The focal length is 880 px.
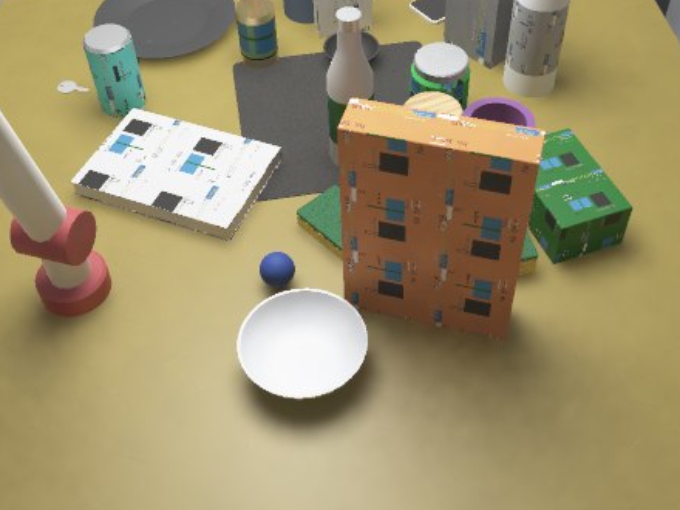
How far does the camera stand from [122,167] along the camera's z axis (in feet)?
3.871

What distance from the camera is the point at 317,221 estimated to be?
3.635ft

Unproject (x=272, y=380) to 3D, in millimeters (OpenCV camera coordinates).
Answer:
(-74, 138, 980)

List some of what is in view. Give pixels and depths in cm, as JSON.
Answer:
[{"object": "plate", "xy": [169, 14], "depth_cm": 143.9}, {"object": "bowl", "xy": [302, 343], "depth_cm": 101.8}]

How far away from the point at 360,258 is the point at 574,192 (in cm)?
29.0

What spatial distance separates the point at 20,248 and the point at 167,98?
0.407 metres

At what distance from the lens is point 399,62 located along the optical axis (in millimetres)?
1347

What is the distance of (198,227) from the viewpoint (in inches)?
44.55

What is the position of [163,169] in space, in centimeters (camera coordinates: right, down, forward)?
(-23.5, -11.4, 117.6)

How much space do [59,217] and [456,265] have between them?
1.409 ft

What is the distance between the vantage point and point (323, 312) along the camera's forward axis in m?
1.024

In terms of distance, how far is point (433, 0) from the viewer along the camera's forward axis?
1.439 metres

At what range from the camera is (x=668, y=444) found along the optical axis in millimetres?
929

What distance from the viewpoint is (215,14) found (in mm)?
1427

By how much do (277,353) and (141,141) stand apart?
1.282ft
